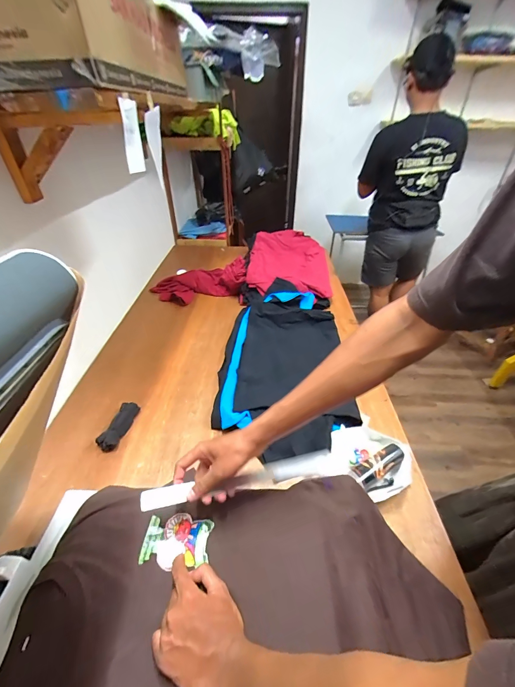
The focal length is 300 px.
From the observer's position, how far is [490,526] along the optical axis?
0.530 metres

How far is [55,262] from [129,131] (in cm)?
37.5

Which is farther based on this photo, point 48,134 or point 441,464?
point 441,464

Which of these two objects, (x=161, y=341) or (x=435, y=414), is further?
(x=435, y=414)

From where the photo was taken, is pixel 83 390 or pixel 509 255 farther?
pixel 83 390

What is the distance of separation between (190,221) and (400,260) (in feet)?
4.685

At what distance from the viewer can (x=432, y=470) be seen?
59.77 inches

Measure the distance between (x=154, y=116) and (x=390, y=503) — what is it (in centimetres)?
95.0

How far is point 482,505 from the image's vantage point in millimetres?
579

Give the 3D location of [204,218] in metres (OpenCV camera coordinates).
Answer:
(-0.360, -0.856, 2.042)

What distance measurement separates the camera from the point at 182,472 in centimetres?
47.6

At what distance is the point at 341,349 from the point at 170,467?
1.623 feet

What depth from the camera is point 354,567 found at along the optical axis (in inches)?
18.42

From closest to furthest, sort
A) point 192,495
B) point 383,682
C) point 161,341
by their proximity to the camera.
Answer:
point 383,682 → point 192,495 → point 161,341

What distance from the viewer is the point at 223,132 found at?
5.218 ft

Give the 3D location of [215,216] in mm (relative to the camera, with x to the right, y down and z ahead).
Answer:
(-297, -905, 2127)

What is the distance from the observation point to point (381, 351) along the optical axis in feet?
1.270

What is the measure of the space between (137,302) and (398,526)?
3.664 feet

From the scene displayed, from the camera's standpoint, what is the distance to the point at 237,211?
7.355 feet

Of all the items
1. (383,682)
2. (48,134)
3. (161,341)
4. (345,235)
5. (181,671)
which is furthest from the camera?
(345,235)

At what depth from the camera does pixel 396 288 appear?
208.7 centimetres

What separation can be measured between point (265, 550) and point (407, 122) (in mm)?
1868

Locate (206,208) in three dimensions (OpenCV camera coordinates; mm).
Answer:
(-356, -941, 2083)
